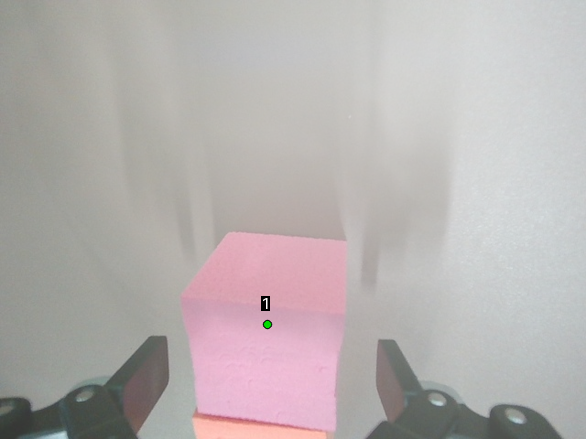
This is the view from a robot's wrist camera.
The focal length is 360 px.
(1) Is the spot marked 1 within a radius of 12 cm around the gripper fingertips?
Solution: yes
